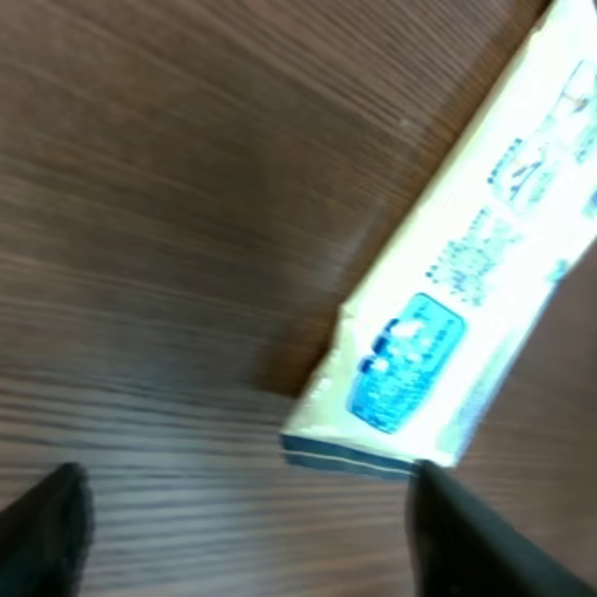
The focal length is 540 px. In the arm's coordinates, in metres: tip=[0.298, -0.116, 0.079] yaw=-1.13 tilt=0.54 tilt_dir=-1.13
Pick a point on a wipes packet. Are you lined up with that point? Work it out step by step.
Wipes packet: at (541, 173)
Going straight down, the gripper lands at: (91, 291)
Error right in the image ~ 0.184 m
Error up in the image ~ 0.022 m
Image right, in the arm's axes = (cos(yaw), sin(yaw)) = (cos(-1.13), sin(-1.13)) = (0.427, -0.904)
Image up, in the arm's axes = (-sin(yaw), cos(yaw)) = (0.904, 0.427)
Move = error right * image right + error up * image up = 0.184 * (0.427, -0.904) + 0.022 * (0.904, 0.427) = (0.098, -0.157) m
Goal = tip + move = (0.298, -0.116) + (0.098, -0.157) = (0.396, -0.273) m
Length of the move = sqrt(0.098**2 + (-0.157)**2) = 0.185 m
Lined up (within 0.02 m)? 0.185 >= 0.02, so no
